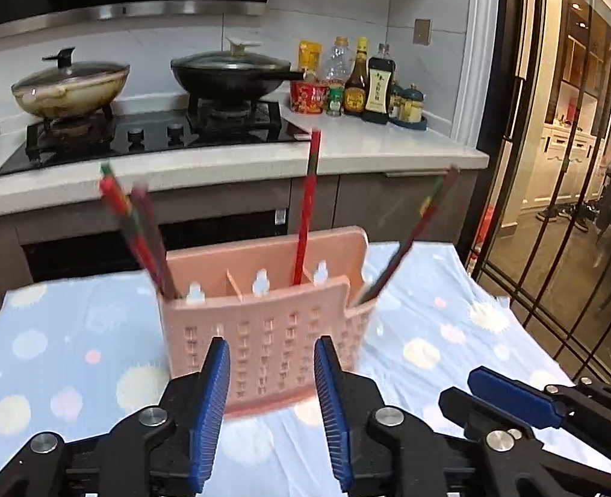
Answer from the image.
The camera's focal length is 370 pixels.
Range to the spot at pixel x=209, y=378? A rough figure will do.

Roughly 4 in

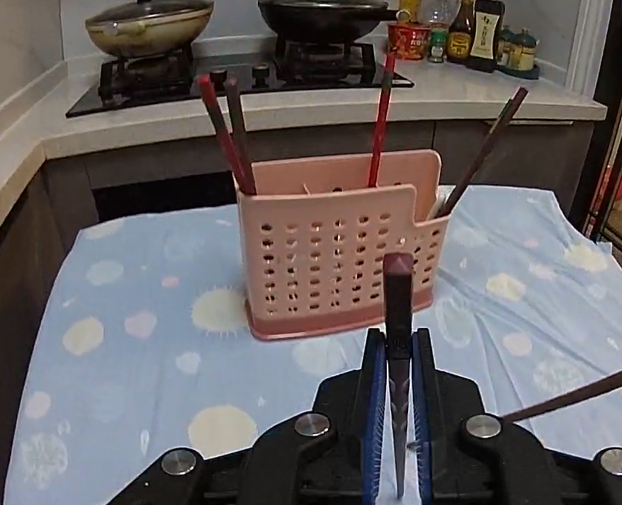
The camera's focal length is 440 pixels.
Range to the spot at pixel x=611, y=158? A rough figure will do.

Roughly 38 in

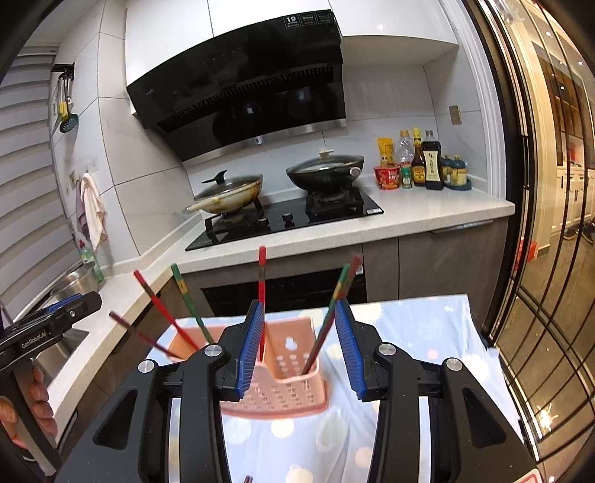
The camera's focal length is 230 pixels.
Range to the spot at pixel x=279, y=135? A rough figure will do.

Roughly 41 in

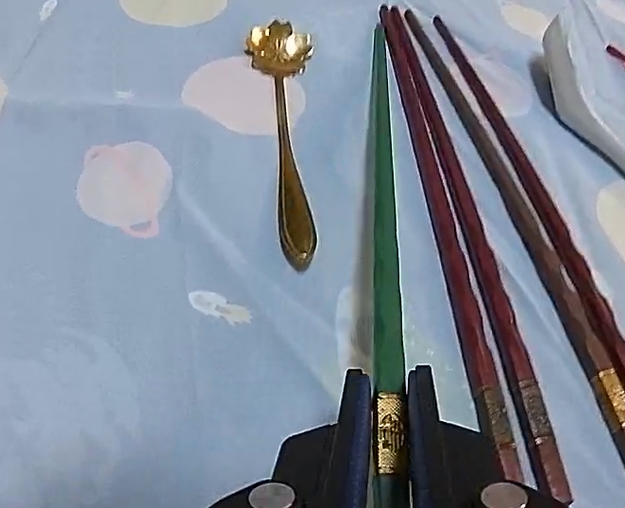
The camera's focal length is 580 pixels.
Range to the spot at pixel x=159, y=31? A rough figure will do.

Roughly 10 in

